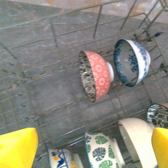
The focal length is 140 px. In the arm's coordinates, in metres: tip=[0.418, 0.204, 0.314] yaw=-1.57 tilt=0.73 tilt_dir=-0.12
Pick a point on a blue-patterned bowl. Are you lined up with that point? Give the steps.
Blue-patterned bowl: at (61, 157)
Where the gripper would land if it went straight down: (83, 124)
Offset right in the picture ≈ -0.043 m
Offset up in the picture ≈ -0.059 m
Picture right, in the arm's axes = (cos(yaw), sin(yaw)) = (cos(-1.57), sin(-1.57)) = (0.001, -1.000)
Picture up, in the arm's axes = (-sin(yaw), cos(yaw)) = (1.000, 0.001)
Move = offset right × picture right + offset up × picture up = -0.043 × (0.001, -1.000) + (-0.059) × (1.000, 0.001) = (-0.059, 0.043) m
Target = tip + move = (0.418, 0.204) + (-0.059, 0.043) = (0.359, 0.247) m
Length of the move = √((-0.059)² + 0.043²) = 0.073 m
Lined up (within 0.02 m)? 0.073 ≥ 0.02, so no
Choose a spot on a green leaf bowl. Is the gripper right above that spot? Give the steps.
Green leaf bowl: at (101, 148)
Where the gripper would land if it went straight down: (83, 124)
Offset right in the picture ≈ 0.032 m
Offset up in the picture ≈ -0.042 m
Picture right, in the arm's axes = (cos(yaw), sin(yaw)) = (cos(-1.57), sin(-1.57)) = (0.001, -1.000)
Picture up, in the arm's axes = (-sin(yaw), cos(yaw)) = (1.000, 0.001)
Move = offset right × picture right + offset up × picture up = 0.032 × (0.001, -1.000) + (-0.042) × (1.000, 0.001) = (-0.042, -0.032) m
Target = tip + move = (0.418, 0.204) + (-0.042, -0.032) = (0.376, 0.172) m
Length of the move = √((-0.042)² + (-0.032)²) = 0.053 m
Lined up (within 0.02 m)? 0.053 ≥ 0.02, so no
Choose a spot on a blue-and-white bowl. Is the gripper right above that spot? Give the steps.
Blue-and-white bowl: at (133, 62)
Where the gripper would land if it went straight down: (83, 124)
Offset right in the picture ≈ 0.131 m
Offset up in the picture ≈ 0.160 m
Picture right, in the arm's axes = (cos(yaw), sin(yaw)) = (cos(-1.57), sin(-1.57)) = (0.001, -1.000)
Picture up, in the arm's axes = (-sin(yaw), cos(yaw)) = (1.000, 0.001)
Move = offset right × picture right + offset up × picture up = 0.131 × (0.001, -1.000) + 0.160 × (1.000, 0.001) = (0.160, -0.131) m
Target = tip + move = (0.418, 0.204) + (0.160, -0.131) = (0.578, 0.073) m
Length of the move = √(0.160² + (-0.131)²) = 0.207 m
Lined up (within 0.02 m)? 0.207 ≥ 0.02, so no
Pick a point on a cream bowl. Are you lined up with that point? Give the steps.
Cream bowl: at (138, 140)
Where the gripper would land if it went straight down: (83, 124)
Offset right in the picture ≈ 0.099 m
Offset up in the picture ≈ -0.026 m
Picture right, in the arm's axes = (cos(yaw), sin(yaw)) = (cos(-1.57), sin(-1.57)) = (0.001, -1.000)
Picture up, in the arm's axes = (-sin(yaw), cos(yaw)) = (1.000, 0.001)
Move = offset right × picture right + offset up × picture up = 0.099 × (0.001, -1.000) + (-0.026) × (1.000, 0.001) = (-0.026, -0.099) m
Target = tip + move = (0.418, 0.204) + (-0.026, -0.099) = (0.392, 0.105) m
Length of the move = √((-0.026)² + (-0.099)²) = 0.102 m
Lined up (within 0.02 m)? 0.102 ≥ 0.02, so no
